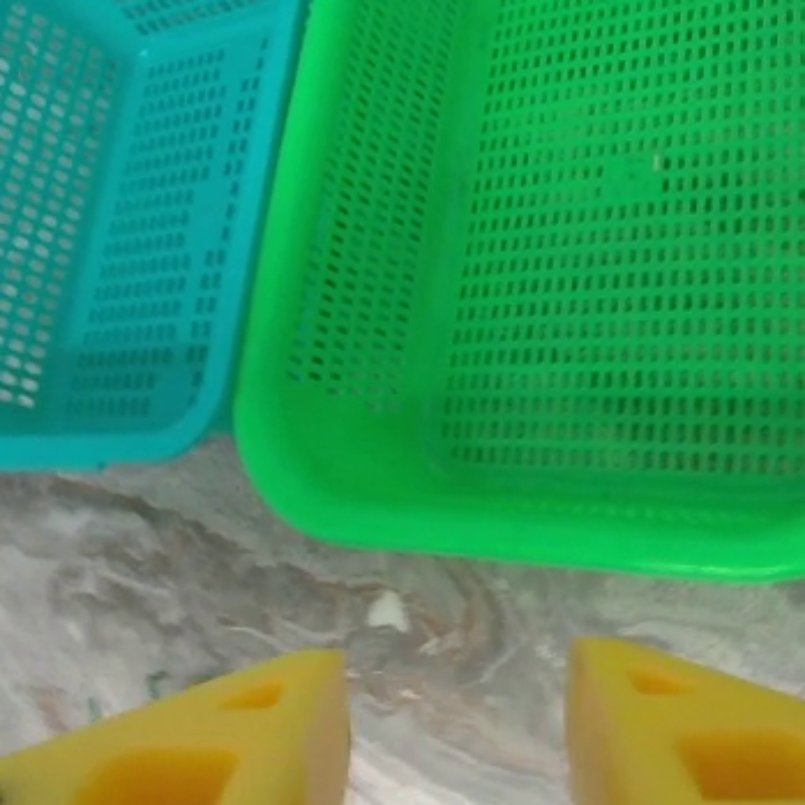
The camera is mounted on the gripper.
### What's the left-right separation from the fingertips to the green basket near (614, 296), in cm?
7.7 to the right

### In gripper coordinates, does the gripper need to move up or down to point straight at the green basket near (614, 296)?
down

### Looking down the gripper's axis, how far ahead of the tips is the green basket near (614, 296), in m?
0.310

